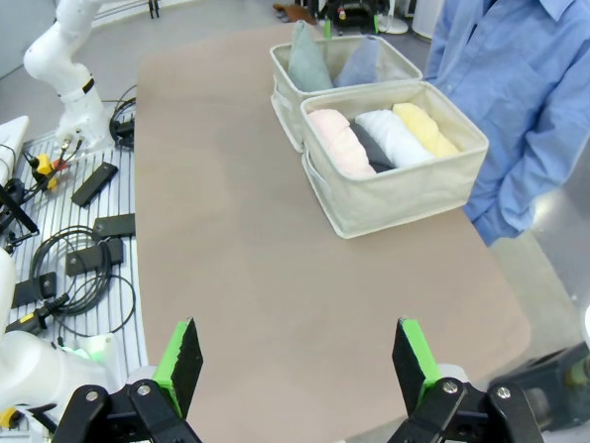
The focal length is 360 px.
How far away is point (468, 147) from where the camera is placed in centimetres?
59.5

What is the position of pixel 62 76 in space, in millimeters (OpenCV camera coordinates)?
(-624, -397, 778)

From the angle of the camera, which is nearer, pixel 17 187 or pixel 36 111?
pixel 17 187

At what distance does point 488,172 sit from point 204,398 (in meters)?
0.705

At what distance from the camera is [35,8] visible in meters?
2.831

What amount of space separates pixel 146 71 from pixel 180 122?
330mm

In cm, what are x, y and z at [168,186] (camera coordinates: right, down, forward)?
(-25.1, -7.0, 68.4)

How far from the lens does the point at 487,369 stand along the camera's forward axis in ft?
1.521

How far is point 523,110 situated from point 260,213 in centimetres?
54.9

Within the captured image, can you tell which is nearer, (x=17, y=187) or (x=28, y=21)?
(x=17, y=187)

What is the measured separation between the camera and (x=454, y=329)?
50.5 centimetres

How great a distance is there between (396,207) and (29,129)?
3016 mm

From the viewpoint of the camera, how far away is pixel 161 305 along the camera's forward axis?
53.7 centimetres

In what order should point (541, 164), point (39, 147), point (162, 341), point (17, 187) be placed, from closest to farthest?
point (162, 341) → point (541, 164) → point (17, 187) → point (39, 147)

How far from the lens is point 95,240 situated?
76.3cm

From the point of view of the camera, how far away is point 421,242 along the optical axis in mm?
601

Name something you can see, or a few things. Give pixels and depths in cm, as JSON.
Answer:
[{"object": "table", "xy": [249, 252], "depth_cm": 59.4}]

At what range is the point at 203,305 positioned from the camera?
0.537 metres
